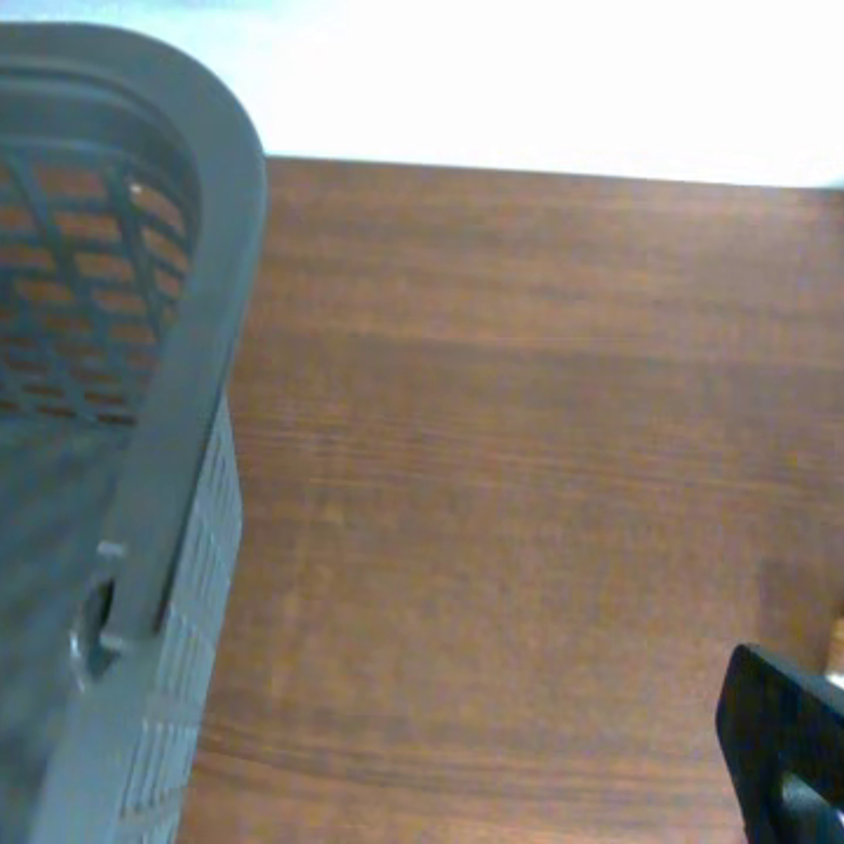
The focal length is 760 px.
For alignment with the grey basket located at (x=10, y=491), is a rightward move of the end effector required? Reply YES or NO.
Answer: NO.
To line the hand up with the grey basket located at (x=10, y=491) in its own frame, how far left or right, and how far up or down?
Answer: Left: 20.4 cm, down: 16.5 cm.
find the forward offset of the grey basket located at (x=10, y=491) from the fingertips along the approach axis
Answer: 32.1 cm.
